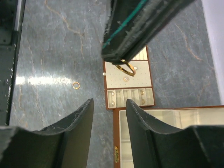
### What distance is the slotted tray at x=140, y=75 from the robot's fingertips?
311 mm

